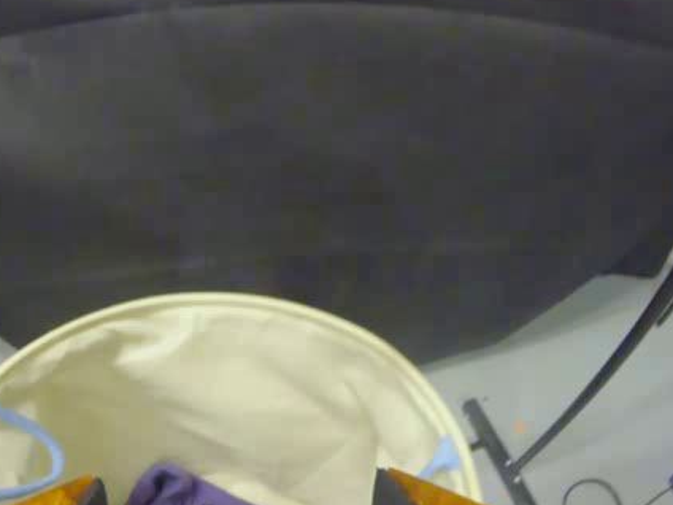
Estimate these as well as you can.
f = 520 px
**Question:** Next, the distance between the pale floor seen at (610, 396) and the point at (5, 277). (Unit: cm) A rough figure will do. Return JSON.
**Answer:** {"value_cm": 122}

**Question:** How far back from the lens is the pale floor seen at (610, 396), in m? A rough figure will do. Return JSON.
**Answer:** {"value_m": 1.01}

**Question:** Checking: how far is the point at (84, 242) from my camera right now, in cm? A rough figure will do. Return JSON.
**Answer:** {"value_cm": 60}

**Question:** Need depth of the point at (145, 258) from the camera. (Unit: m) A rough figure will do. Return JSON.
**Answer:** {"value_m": 0.64}

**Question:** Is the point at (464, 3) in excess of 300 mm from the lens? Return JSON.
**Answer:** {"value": true}

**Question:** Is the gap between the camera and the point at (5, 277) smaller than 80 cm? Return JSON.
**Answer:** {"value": true}

